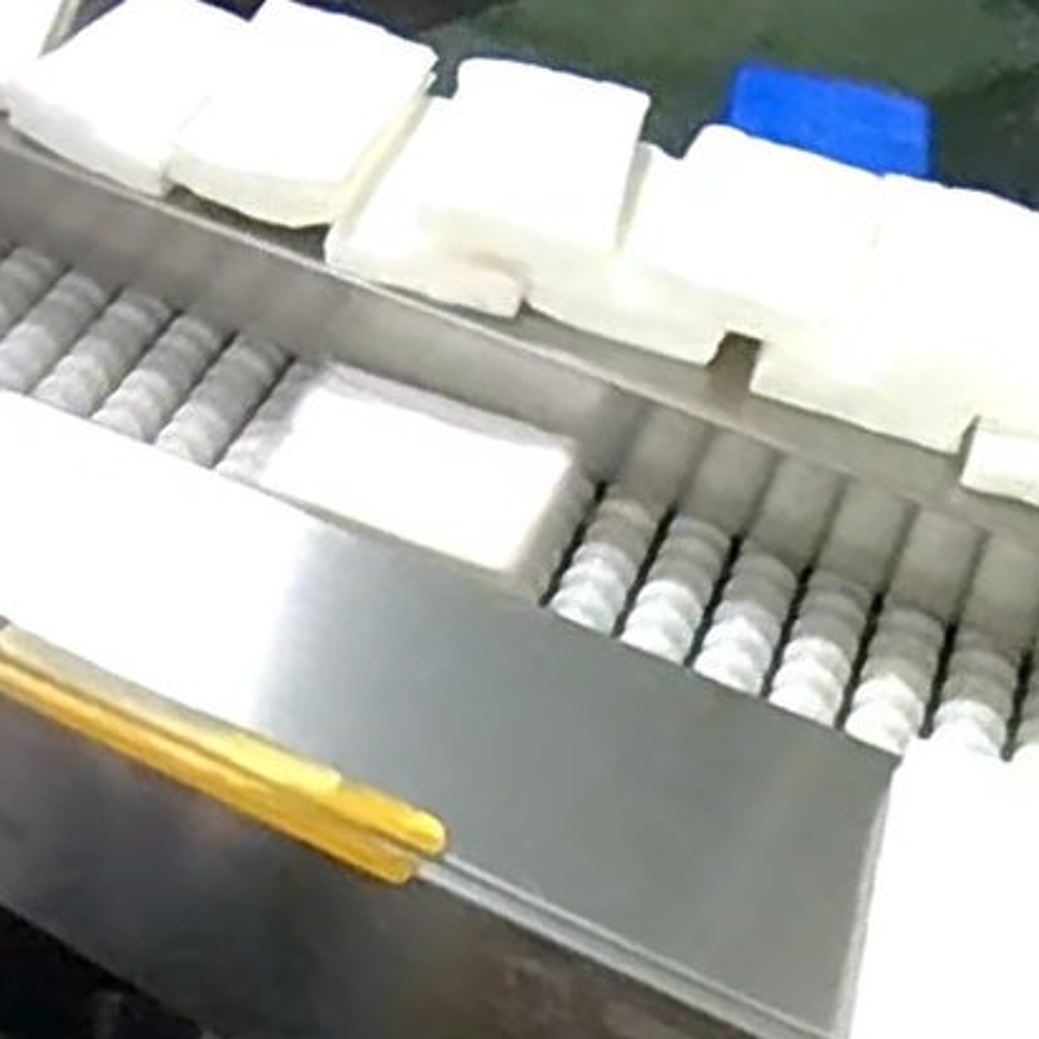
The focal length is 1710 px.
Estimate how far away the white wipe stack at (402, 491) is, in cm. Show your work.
Edge pixels: (288, 417), (576, 524)
Actual size: about 11.2 cm
Size in pixels = sqrt((576 - 288)^2 + (524 - 417)^2) = 307 px
Distance from the camera = focal length * actual size / size in pixels = 1710 * 11.2 / 307 = 62.4 cm
